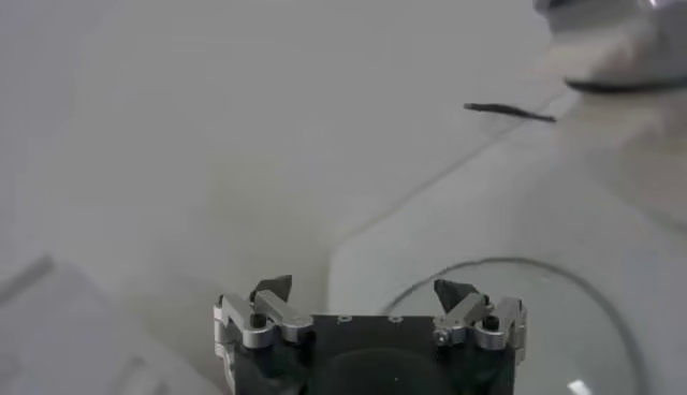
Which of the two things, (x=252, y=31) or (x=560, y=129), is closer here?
(x=560, y=129)

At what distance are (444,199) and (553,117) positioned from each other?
228 mm

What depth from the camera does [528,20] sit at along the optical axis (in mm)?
577

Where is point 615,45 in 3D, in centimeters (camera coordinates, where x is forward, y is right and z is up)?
(22.2, 17.1, 9.7)

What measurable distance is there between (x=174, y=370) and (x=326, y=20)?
0.616 metres

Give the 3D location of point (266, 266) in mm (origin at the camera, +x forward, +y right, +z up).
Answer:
(709, -158, -136)

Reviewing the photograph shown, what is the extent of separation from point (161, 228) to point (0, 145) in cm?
28.5

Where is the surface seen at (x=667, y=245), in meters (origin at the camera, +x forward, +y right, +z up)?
(0.304, 0.280, -0.040)

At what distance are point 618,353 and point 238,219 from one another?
58.2 centimetres

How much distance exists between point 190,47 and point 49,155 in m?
0.314

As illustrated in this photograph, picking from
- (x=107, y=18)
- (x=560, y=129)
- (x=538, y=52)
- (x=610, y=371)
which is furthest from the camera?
(x=538, y=52)

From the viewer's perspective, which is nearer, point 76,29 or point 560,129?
point 560,129

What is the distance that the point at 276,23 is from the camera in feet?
1.803

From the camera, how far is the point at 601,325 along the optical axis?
28.5 centimetres

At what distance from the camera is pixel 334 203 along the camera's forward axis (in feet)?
2.206

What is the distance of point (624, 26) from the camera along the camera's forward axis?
0.224 meters

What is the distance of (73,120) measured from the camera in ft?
1.905

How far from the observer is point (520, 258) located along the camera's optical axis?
1.286 feet

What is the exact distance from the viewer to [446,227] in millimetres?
527

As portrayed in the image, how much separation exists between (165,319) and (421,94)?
678 millimetres

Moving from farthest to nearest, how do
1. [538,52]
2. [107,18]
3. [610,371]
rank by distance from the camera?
[538,52] > [107,18] > [610,371]

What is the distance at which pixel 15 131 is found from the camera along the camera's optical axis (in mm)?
586
